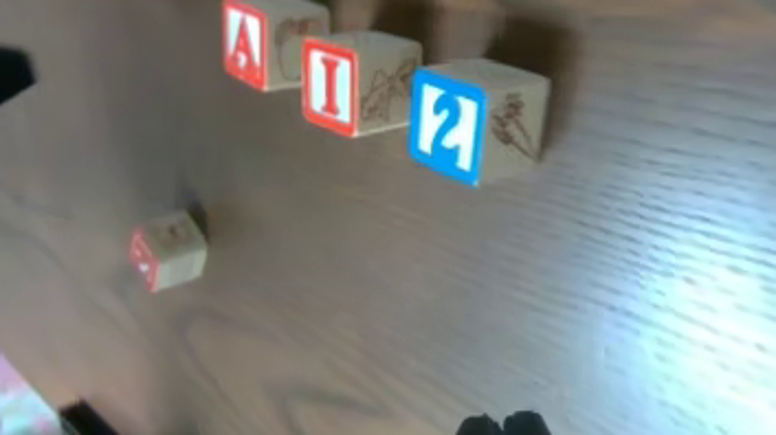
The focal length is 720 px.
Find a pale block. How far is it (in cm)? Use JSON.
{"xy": [478, 99], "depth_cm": 20.0}
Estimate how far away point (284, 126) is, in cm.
32.1
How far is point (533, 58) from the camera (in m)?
0.221
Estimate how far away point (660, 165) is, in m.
0.202
